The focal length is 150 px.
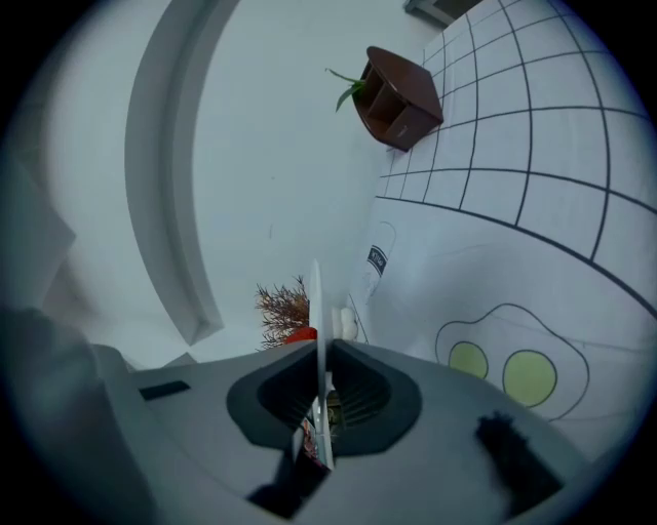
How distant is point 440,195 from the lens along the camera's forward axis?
165 millimetres

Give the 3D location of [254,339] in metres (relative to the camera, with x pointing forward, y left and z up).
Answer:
(0.686, 0.384, -0.396)

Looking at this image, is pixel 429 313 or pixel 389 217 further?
pixel 389 217

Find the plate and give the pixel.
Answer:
(315,296)

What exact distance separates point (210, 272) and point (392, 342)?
26.03 inches

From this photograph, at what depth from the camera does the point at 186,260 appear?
492mm

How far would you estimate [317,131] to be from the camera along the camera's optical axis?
345 mm

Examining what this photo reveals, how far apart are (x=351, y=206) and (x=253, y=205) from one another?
0.302 metres

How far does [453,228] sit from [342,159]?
0.361m

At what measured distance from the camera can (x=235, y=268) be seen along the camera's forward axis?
53.1cm

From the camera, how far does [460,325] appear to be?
0.123m

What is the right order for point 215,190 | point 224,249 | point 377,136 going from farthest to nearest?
point 224,249 > point 215,190 > point 377,136

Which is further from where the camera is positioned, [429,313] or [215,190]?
[215,190]

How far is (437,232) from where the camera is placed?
0.558ft

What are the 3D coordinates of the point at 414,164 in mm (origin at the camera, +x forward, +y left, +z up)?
(216, -141, 163)

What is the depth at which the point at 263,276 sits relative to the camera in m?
0.558

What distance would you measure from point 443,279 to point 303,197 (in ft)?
1.334

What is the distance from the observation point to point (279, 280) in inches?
22.54

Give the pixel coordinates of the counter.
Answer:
(534,205)
